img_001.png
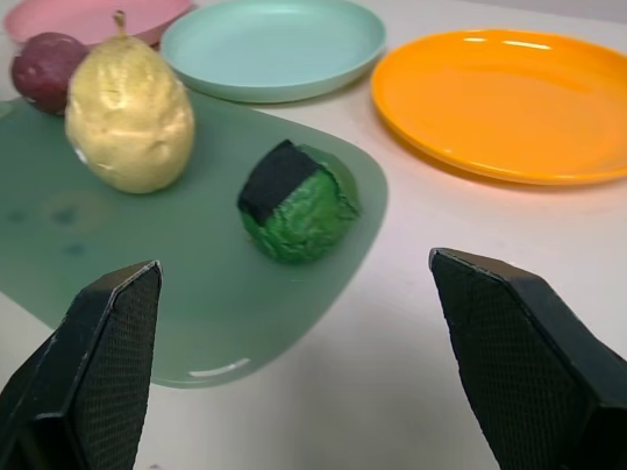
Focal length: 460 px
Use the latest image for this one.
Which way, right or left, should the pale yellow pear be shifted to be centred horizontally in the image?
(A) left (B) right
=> B
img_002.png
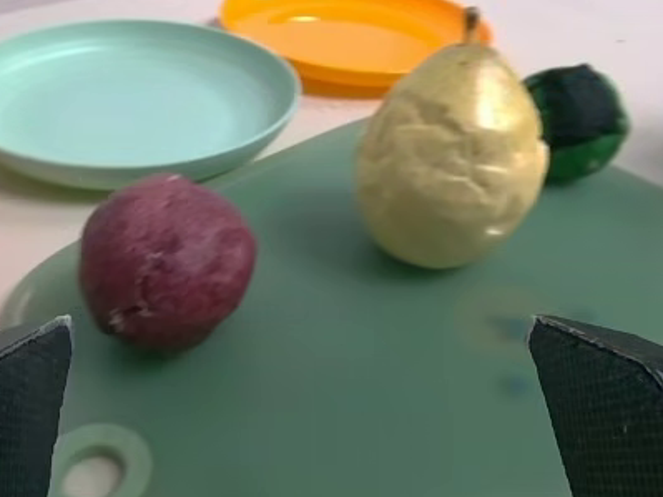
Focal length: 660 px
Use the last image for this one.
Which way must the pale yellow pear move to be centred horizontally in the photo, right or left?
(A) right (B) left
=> B
